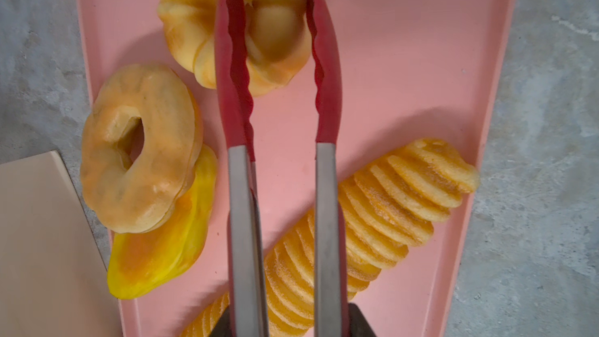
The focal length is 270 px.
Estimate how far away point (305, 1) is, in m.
0.123
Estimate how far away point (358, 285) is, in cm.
17.8
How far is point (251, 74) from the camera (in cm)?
13.3
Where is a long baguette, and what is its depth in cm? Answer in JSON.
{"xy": [391, 205], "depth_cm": 15.8}
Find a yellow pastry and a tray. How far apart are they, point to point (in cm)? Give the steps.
Yellow pastry: at (160, 255), depth ≈ 18.7 cm
Tray: at (400, 29), depth ≈ 16.2 cm
Offset in the image plane ≈ 20.4 cm
Depth offset = 18.7 - 16.2 = 2.5 cm
Distance = sqrt(offset in the image plane^2 + depth offset^2) = sqrt(20.4^2 + 2.5^2) = 20.6 cm
